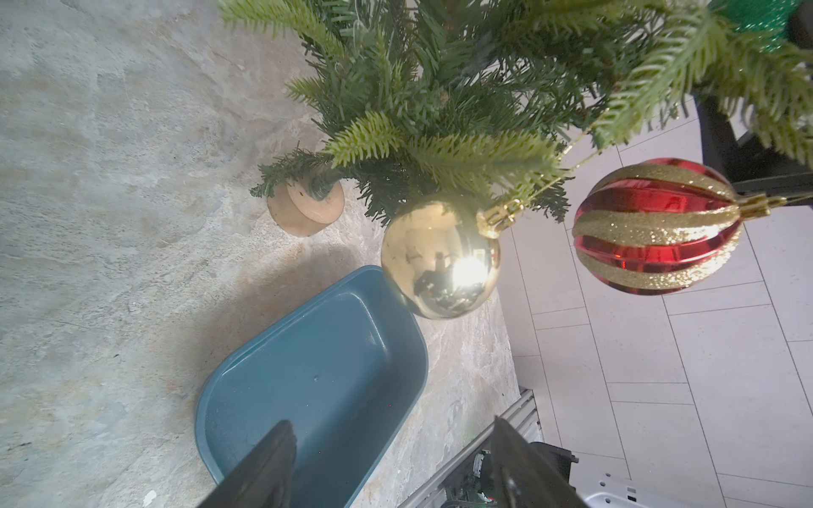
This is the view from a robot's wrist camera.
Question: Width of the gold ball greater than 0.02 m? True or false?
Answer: true

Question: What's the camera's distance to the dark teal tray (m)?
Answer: 0.336 m

